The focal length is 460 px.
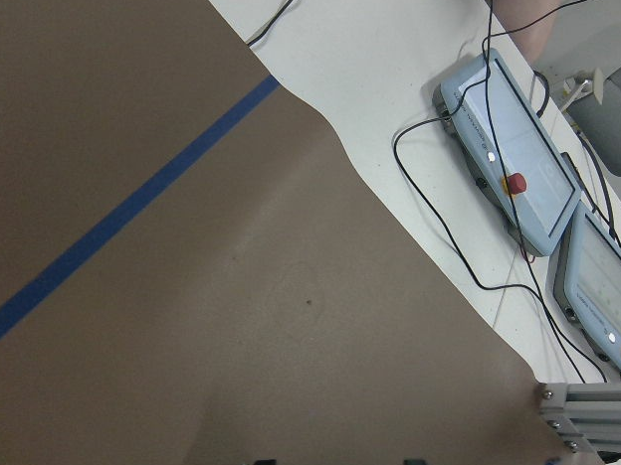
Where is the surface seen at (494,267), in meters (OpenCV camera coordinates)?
(0.253, 0.049, 0.639)

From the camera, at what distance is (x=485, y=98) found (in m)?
0.687

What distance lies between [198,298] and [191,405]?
0.057 m

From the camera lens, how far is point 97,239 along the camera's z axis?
236 mm

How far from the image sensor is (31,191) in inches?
8.80

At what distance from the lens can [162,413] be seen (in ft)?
0.757

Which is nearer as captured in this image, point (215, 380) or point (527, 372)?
point (215, 380)

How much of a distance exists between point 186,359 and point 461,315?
0.805 feet

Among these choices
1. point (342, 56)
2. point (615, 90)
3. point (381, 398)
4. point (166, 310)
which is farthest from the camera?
point (615, 90)

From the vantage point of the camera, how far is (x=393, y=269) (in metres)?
0.362

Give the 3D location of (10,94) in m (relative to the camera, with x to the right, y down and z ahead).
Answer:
(-0.150, -0.069, 0.230)

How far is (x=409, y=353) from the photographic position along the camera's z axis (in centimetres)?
34.6

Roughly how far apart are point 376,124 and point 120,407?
0.449 m

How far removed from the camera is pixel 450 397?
0.359 meters

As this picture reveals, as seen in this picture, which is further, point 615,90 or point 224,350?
point 615,90

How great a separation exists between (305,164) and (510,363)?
26.0 cm

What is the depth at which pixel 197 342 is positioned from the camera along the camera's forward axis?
0.252 m

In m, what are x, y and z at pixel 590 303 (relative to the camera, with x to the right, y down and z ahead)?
(0.433, 0.110, 0.714)

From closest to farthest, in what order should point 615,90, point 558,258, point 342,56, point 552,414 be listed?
point 552,414, point 342,56, point 558,258, point 615,90

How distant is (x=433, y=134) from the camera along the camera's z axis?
640 mm

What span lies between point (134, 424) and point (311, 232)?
0.161 m

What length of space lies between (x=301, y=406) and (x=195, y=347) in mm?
77

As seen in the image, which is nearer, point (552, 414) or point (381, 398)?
point (381, 398)
